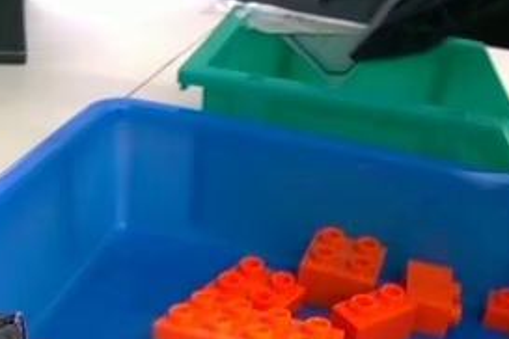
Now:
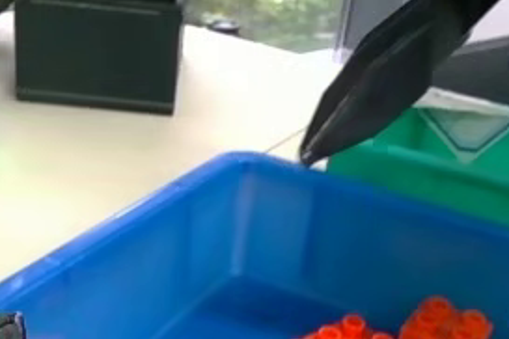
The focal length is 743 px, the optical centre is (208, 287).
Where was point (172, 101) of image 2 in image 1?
[24, 48]
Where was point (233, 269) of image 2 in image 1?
[119, 223]
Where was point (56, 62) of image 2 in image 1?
out of view
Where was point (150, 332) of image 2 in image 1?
[44, 303]
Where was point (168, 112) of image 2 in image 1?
[21, 61]
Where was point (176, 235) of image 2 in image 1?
[57, 197]
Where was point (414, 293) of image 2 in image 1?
[306, 226]
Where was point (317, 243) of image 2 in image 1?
[203, 186]
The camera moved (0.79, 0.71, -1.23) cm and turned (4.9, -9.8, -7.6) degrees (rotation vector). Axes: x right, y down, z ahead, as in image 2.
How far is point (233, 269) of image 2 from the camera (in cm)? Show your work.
Same point in image 1: (119, 223)
Lens distortion: small
With the camera's turn undone = (119, 223) rotated by (-4.9, 9.8, 7.6) degrees = (251, 284)
Shift in x = 251 - 233 = 18 px
Pixels from centre = 251 - 208 = 43 px
Depth = (focal length * move right - pixels from centre * move ahead) / shift = (743 * 0.79 - 43 * (-1.23)) / 18 = (586.97 - (-52.89)) / 18 = 639.86 / 18 = 35.5 cm
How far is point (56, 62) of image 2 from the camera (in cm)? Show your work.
Same point in image 1: out of view, so can't triangulate
Estimated depth ≈ 53.6 cm
